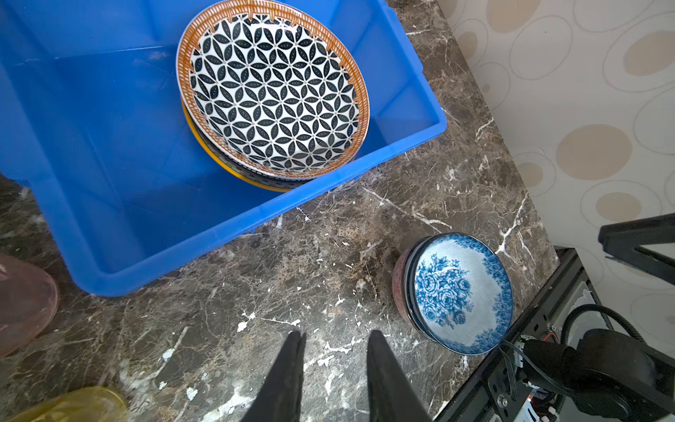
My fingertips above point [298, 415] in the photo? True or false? true
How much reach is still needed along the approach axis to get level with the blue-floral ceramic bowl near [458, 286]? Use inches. ~6.5 inches
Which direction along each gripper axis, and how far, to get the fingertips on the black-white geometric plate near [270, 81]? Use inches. left: 2.8 inches, then up: 3.6 inches, then forward: 10.1 inches
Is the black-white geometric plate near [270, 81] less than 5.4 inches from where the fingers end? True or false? false
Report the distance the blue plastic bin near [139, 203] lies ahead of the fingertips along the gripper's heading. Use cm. ~14.6 centimetres
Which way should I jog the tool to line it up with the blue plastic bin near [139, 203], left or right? left
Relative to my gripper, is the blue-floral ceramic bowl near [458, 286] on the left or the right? right
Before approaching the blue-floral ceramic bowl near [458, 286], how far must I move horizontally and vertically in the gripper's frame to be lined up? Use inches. right: 6.3 inches, then down: 5.0 inches
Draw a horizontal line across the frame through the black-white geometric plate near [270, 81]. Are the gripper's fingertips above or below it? below
